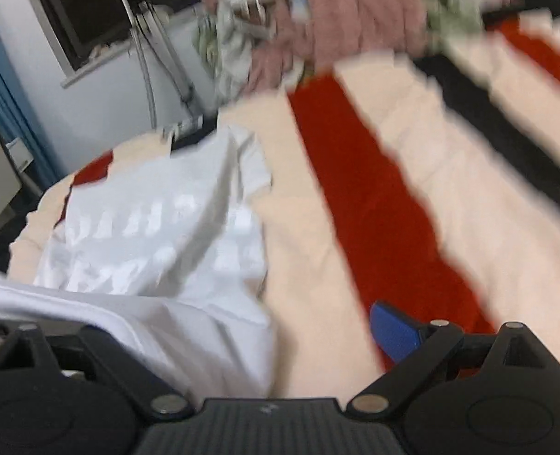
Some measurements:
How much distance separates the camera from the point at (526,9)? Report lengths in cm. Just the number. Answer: 69.6
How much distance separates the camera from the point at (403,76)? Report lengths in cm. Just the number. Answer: 45.4
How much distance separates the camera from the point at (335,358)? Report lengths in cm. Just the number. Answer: 20.7
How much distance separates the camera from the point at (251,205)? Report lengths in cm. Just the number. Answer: 35.1
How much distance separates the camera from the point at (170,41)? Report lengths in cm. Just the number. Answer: 128.0
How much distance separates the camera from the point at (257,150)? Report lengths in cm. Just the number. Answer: 42.8
